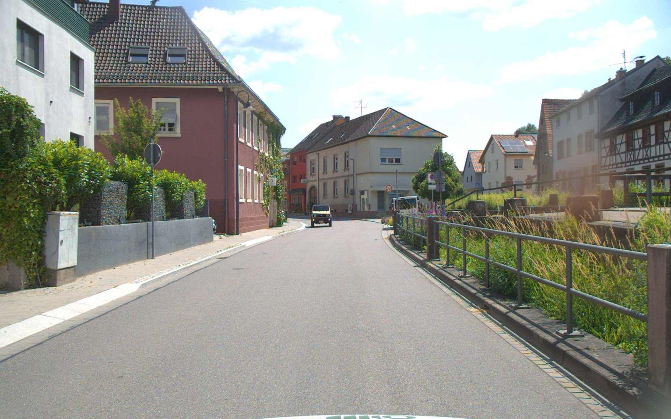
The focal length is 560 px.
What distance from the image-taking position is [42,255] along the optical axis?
32.9ft

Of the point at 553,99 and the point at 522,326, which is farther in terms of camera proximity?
the point at 553,99

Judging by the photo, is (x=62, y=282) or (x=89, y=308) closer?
(x=89, y=308)

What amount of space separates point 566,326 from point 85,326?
5837mm

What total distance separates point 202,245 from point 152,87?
10.8 m

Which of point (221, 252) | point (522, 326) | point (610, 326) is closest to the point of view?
point (610, 326)

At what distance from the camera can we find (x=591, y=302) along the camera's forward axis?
231 inches

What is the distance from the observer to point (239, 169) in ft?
100

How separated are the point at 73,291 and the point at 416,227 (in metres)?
11.7

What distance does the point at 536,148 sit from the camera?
66.7 metres

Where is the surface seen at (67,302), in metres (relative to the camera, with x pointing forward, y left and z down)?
(8.36, 4.05, 1.37)

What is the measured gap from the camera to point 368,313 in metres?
8.05

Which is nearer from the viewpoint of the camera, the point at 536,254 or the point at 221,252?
the point at 536,254

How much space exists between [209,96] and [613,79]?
138ft

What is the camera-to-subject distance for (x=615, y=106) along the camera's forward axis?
1879 inches

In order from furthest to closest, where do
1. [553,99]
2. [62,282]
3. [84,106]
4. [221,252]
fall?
1. [553,99]
2. [84,106]
3. [221,252]
4. [62,282]

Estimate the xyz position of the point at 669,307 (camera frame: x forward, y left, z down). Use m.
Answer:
(4.28, -2.49, 0.73)

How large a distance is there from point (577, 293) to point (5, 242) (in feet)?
29.6

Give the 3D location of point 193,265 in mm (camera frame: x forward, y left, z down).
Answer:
(14224, 3730, 1420)

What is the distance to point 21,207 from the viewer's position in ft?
31.3

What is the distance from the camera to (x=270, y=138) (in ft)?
131

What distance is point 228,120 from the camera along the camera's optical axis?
28.9 m

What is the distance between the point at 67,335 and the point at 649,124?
41893 mm
